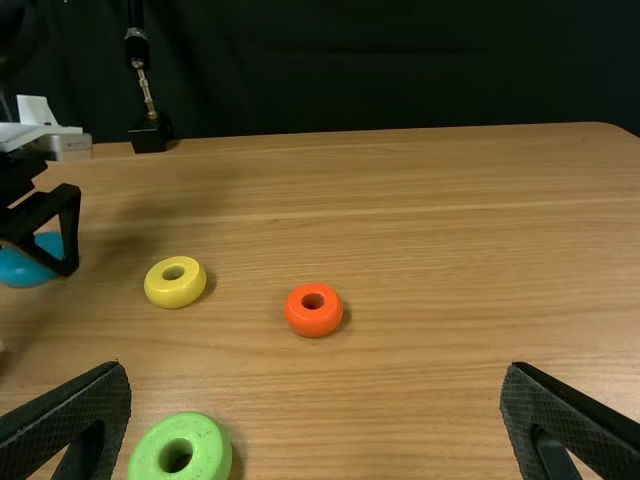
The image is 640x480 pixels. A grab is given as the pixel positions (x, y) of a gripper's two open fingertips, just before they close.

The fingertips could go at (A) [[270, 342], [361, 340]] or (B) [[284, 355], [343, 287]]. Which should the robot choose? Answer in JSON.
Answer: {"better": "B", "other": "slips"}

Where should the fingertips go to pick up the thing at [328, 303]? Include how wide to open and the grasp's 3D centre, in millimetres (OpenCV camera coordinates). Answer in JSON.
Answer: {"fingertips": [[271, 319], [357, 314]], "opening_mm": 65, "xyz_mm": [1, 57, 294]}

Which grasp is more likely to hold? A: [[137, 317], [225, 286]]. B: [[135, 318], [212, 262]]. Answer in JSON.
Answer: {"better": "B", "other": "slips"}

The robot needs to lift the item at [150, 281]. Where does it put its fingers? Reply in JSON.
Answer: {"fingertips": [[134, 303], [219, 274]]}

